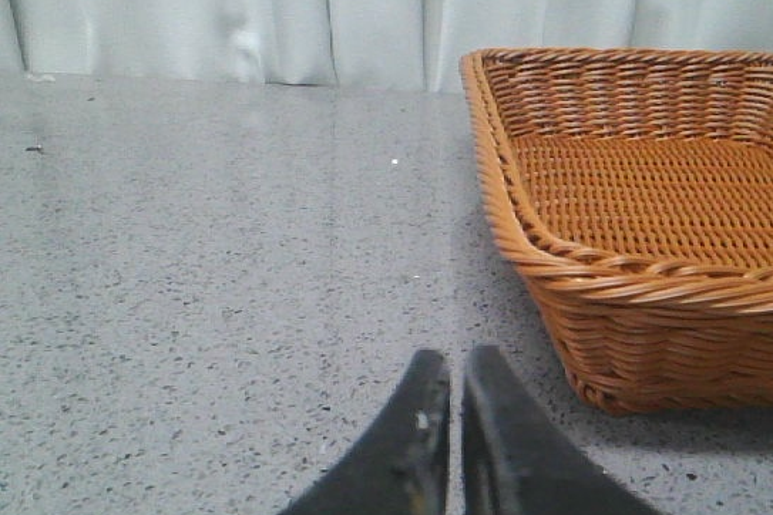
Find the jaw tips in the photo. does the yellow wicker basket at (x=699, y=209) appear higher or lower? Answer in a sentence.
The yellow wicker basket at (x=699, y=209) is higher in the photo.
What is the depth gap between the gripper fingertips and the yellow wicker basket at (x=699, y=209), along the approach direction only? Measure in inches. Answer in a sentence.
Projected onto the approach axis, the distance from the fingertips to the yellow wicker basket at (x=699, y=209) comes to 10 in.
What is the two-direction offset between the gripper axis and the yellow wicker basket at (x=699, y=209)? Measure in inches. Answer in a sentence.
The sideways and vertical offset from the gripper's axis to the yellow wicker basket at (x=699, y=209) is 5 in to the right and 2 in down.
